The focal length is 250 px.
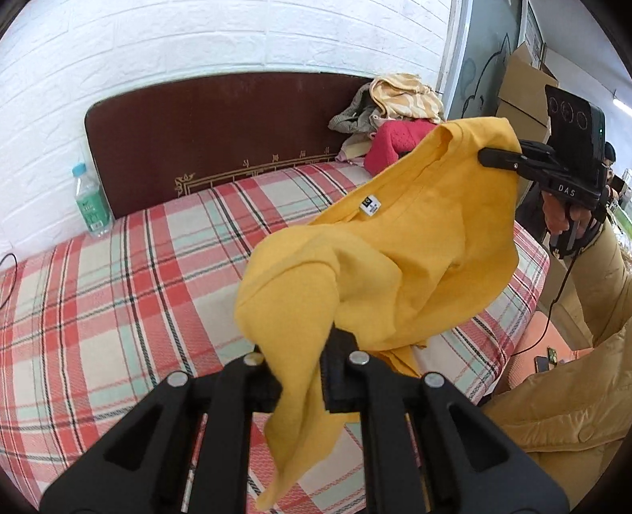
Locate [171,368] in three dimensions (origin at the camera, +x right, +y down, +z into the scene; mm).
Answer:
(-172, 136, 240)

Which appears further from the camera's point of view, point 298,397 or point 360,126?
point 360,126

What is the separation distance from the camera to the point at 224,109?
41.1 cm

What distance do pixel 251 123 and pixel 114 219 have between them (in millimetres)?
362

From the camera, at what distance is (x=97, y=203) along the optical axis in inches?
12.94

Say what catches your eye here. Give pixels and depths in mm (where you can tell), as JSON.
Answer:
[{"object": "bed", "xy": [113, 278], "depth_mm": 297}, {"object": "yellow shirt", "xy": [415, 254]}, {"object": "cardboard box", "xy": [524, 89]}]

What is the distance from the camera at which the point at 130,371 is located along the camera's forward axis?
0.22 metres

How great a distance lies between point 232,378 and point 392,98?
65.3 centimetres

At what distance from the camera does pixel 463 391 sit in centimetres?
26.3

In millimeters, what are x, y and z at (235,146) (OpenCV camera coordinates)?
(-172, -238, 477)

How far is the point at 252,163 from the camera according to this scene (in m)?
0.53

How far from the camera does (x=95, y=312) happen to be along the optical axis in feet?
0.83

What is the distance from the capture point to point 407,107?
0.51 meters

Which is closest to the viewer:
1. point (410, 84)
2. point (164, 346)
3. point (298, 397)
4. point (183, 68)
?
point (298, 397)

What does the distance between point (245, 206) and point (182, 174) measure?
0.546ft

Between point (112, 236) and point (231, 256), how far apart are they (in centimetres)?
25.7

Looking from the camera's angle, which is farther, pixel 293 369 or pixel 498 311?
pixel 498 311

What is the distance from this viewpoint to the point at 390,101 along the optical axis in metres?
0.50
